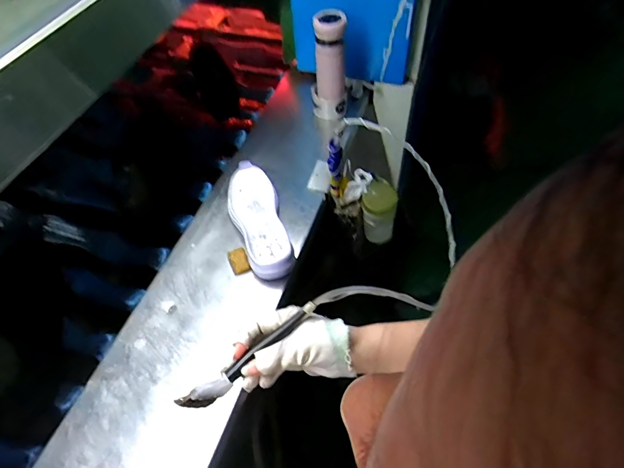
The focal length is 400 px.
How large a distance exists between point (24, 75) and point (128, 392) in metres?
0.57

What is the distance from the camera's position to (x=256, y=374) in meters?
0.40

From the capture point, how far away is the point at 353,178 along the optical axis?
35.05 inches

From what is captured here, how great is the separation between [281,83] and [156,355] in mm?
895

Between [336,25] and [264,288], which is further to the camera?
[336,25]

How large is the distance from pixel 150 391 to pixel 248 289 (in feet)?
0.72

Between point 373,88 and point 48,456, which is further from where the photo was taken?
point 373,88

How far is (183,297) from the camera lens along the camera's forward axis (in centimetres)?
69.9

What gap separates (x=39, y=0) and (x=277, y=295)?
1.751 feet

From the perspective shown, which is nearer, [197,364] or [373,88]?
[197,364]

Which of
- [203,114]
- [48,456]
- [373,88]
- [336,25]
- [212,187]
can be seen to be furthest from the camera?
[203,114]

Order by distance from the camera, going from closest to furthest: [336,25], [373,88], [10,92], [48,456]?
[48,456]
[10,92]
[336,25]
[373,88]

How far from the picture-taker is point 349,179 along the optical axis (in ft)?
2.95

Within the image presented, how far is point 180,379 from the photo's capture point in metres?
0.62

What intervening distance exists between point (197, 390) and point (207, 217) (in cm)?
48.8

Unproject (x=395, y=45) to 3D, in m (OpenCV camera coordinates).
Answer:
(0.205, -0.461, 0.969)

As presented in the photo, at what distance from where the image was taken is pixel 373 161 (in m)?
1.16

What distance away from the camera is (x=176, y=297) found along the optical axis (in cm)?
70.2

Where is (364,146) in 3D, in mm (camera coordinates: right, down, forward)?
(147, -243, 1104)

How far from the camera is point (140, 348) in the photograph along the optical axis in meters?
0.65

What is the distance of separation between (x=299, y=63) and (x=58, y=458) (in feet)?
3.23

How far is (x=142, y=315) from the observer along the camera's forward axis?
0.69m

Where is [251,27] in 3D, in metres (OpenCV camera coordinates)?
(-0.236, -0.812, 1.557)
